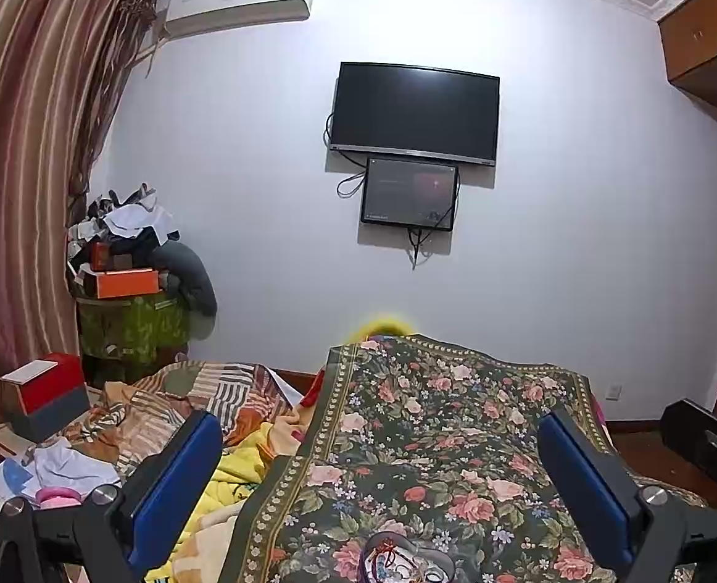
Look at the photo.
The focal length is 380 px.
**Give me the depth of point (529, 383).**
roughly 92.5 cm

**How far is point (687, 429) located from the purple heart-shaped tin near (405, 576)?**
roughly 32.6 cm

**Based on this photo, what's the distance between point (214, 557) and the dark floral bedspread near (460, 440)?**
roughly 49.5 cm

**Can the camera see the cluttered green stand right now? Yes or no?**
yes

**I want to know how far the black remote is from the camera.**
black remote not found

